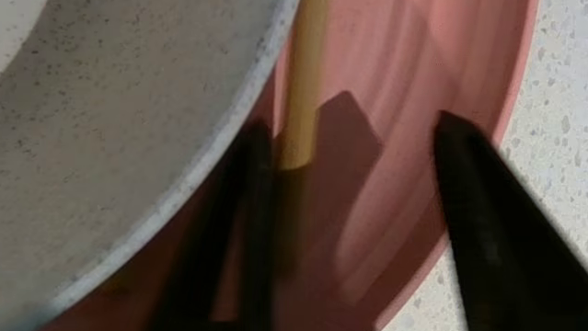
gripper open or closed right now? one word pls open
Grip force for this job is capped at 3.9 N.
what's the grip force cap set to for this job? 3.9 N
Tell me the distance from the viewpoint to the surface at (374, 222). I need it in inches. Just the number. 5.2
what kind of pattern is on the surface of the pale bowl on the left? small dark speckles
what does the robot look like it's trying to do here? grasp the thin tan stick
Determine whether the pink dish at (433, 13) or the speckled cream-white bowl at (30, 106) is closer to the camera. speckled cream-white bowl
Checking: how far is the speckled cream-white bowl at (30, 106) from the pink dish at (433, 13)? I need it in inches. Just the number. 3.6
